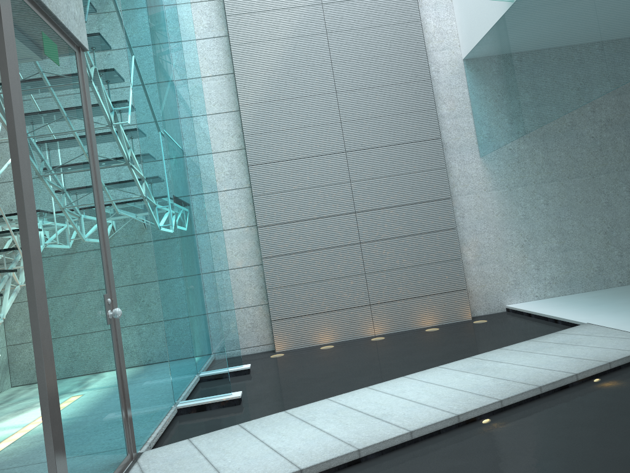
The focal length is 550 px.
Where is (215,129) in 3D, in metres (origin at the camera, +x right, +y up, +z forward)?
(-1.04, 0.92, 5.65)

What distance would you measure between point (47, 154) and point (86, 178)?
41 centimetres

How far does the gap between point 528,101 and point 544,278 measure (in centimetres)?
208

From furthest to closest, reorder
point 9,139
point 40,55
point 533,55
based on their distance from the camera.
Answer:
point 533,55
point 40,55
point 9,139

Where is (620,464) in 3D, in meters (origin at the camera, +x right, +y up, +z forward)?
(1.08, -0.88, 1.93)

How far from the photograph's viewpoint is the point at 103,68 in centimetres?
312

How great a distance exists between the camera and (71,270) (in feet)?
7.28

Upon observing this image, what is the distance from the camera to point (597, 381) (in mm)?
2905

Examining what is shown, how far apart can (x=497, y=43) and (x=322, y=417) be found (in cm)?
376

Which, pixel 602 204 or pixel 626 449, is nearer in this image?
pixel 626 449

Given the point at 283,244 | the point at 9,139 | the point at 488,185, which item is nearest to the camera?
the point at 9,139

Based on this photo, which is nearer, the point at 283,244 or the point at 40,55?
the point at 40,55

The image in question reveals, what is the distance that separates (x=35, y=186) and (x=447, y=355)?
3.10m

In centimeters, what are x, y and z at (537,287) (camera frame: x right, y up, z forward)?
(233, -74, 572)

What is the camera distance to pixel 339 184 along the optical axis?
5.50m

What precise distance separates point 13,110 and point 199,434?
201 cm

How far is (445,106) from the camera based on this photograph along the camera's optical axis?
5.81 metres

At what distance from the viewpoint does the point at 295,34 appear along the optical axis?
558cm

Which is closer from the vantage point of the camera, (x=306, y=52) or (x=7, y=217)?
(x=7, y=217)

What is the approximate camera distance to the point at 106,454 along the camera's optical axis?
2299 mm

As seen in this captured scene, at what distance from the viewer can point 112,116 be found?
315 cm

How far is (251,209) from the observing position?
5.61 metres

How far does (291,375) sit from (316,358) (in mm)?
569
